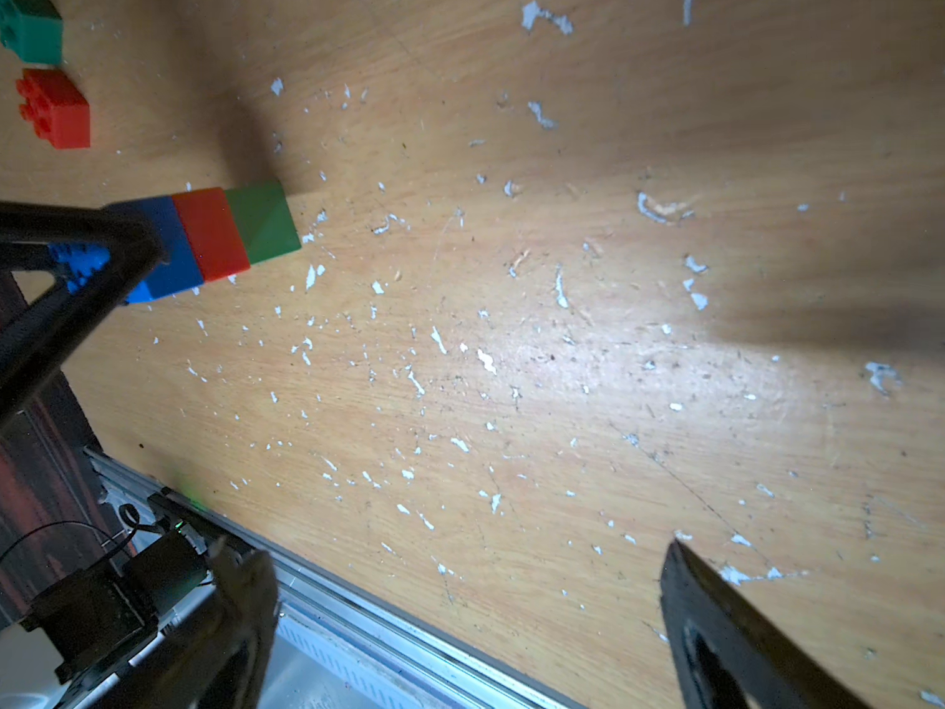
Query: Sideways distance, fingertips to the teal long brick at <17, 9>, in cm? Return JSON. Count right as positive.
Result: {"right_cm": -25.4}
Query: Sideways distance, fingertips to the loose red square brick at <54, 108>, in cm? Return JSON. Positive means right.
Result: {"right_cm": -25.2}
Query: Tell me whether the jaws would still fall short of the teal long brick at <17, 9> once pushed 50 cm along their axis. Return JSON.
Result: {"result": false}
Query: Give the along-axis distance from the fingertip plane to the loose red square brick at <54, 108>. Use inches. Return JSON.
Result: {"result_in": 8.8}
